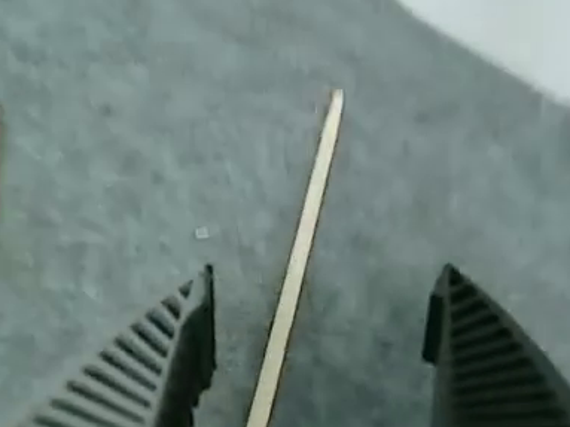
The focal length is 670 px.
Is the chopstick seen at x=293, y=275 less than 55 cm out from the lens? Yes
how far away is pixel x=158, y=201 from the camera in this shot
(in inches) About 9.3 in
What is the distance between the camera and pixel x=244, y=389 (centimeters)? About 21.7 cm
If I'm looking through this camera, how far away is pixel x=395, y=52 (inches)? About 11.9 in
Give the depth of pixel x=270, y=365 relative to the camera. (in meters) About 0.223 m
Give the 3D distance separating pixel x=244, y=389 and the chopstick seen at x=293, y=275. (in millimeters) About 43 mm
